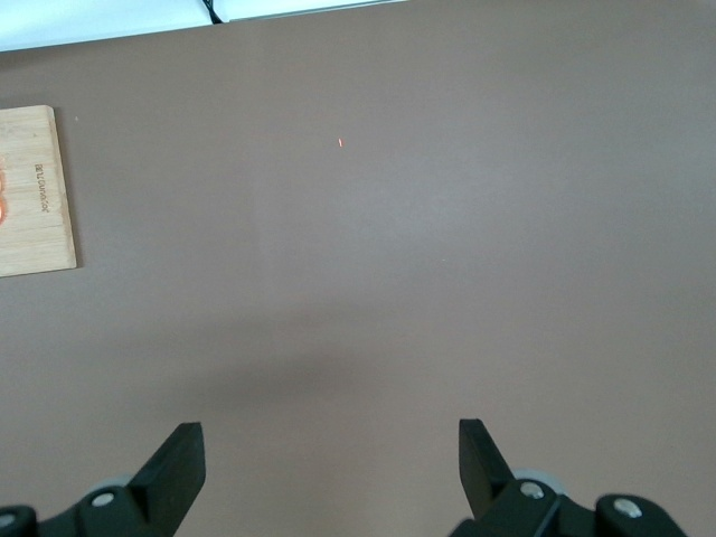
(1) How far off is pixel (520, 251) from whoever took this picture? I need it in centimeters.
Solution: The camera is 64.3 cm from pixel (520, 251).
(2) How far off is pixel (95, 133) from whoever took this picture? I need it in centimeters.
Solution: The camera is 63.6 cm from pixel (95, 133).
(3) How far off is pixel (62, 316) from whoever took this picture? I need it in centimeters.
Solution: The camera is 65.0 cm from pixel (62, 316).
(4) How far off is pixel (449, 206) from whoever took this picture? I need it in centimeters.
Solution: The camera is 64.0 cm from pixel (449, 206).
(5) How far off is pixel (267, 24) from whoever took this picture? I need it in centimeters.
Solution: The camera is 62.8 cm from pixel (267, 24).
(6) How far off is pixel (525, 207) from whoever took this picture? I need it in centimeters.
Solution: The camera is 63.9 cm from pixel (525, 207).
